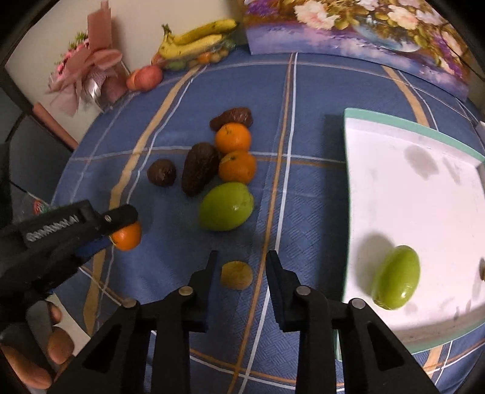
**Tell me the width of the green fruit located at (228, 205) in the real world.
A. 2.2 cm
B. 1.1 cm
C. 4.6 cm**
C. 4.6 cm

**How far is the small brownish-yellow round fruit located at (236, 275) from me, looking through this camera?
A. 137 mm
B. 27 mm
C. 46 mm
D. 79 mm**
A. 137 mm

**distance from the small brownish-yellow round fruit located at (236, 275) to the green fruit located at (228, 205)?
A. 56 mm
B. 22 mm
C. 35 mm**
A. 56 mm

